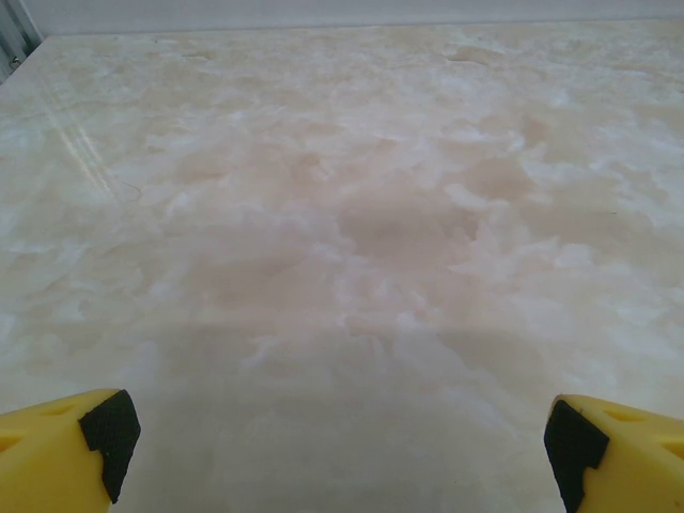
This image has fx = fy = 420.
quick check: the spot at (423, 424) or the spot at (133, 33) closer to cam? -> The spot at (423, 424).
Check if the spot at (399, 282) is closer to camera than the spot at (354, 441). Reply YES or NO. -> NO.
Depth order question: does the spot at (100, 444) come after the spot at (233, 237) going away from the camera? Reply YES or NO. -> NO.
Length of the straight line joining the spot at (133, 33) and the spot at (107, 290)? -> 29.1 centimetres.
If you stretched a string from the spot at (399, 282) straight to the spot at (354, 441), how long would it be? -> 7.3 centimetres.
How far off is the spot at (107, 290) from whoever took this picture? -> 19.8 centimetres.
